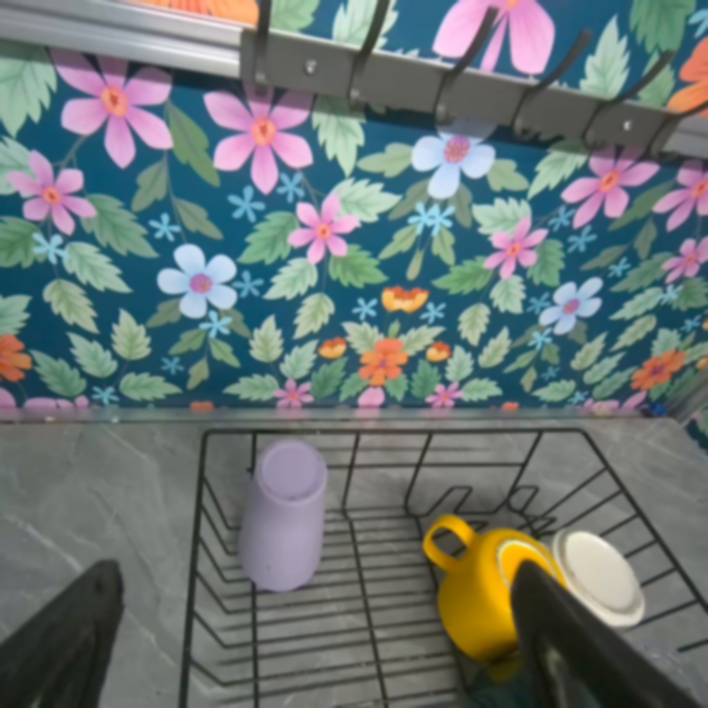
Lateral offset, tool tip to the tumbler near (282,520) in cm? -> 2.5 cm left
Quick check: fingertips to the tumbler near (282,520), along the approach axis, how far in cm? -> 17.1 cm
